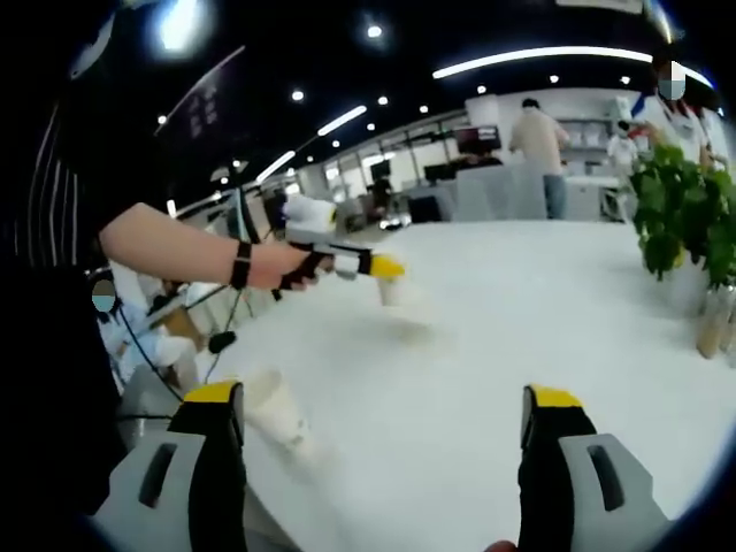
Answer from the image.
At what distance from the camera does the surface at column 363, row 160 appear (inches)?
The depth is 195.3 in.
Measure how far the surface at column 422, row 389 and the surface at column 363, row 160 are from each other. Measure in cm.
My estimate is 544.9 cm.
